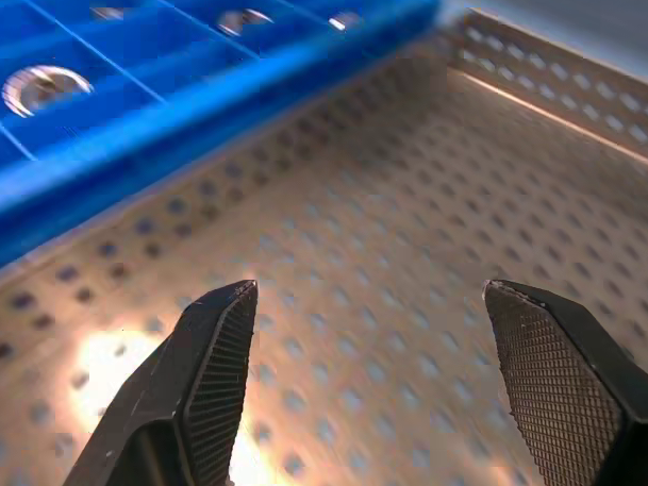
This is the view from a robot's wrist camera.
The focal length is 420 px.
Q1. is the spot at pixel column 402, row 421 behind the spot at pixel column 516, row 155 depth-wise
True or false?
A1. False

Q2. what depth is the spot at pixel column 525, row 337 at
I need it in centimeters.
A2. 8.4 cm

Q3. Is the spot at pixel column 293, row 440 nearer the camera than the spot at pixel column 263, row 216 is? True or false?
A3. True

Q4. Need depth of the spot at pixel column 607, row 215 from the camera. I need it in centimeters.
A4. 25.2 cm

Q5. What's the camera's distance to the spot at pixel column 464, row 229 (centimeters)?
A5. 23.6 cm

Q6. distance the spot at pixel column 263, row 216 and the spot at pixel column 607, row 215
I need it in centimeters.
A6. 20.6 cm

Q7. What's the spatial distance between the spot at pixel column 293, row 440 and the spot at pixel column 402, row 421 (centimeters)?
A7. 4.5 cm

